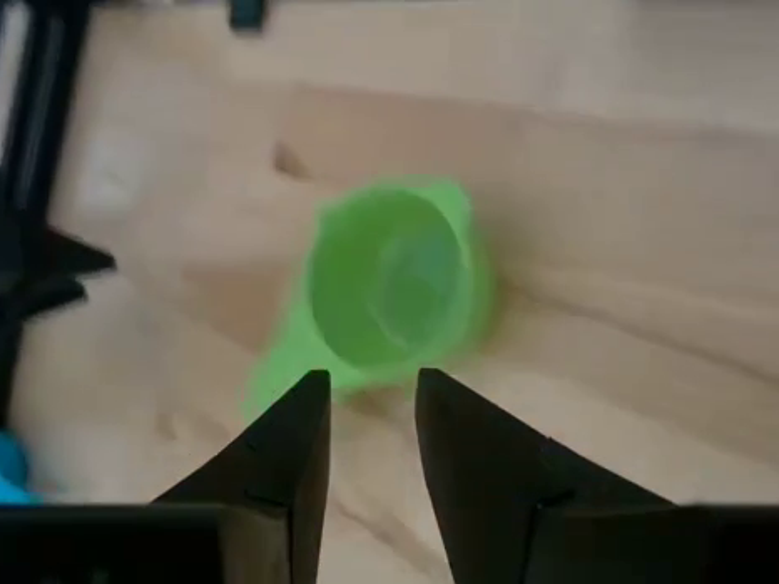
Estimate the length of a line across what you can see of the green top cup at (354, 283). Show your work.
Actual size: about 6.9 cm
Opposite edges: (335, 204), (379, 383)
Apparent size = sqrt((379 - 335)^2 + (383 - 204)^2) = 184 px
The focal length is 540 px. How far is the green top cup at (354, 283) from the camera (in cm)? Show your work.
Distance from the camera = focal length * actual size / apparent size = 540 * 6.9 / 184 = 20.2 cm
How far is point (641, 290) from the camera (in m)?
0.17
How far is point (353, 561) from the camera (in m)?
0.24
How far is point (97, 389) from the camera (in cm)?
38.5
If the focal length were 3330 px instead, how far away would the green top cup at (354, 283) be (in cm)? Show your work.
Distance from the camera = focal length * actual size / apparent size = 3330 * 6.9 / 184 = 124.9 cm
